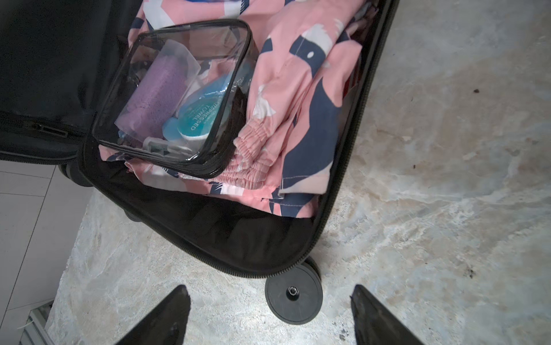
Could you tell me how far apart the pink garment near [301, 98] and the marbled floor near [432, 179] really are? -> 16.3 cm
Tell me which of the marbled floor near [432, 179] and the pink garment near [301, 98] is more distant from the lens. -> the marbled floor
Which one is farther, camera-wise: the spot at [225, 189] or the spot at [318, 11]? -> the spot at [225, 189]
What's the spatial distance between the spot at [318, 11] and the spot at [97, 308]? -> 54.0 cm
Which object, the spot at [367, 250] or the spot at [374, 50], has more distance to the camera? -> the spot at [367, 250]
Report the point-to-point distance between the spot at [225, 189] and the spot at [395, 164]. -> 18.8 cm
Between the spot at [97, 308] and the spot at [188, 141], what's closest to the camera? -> the spot at [188, 141]
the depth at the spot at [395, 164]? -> 20.9 cm
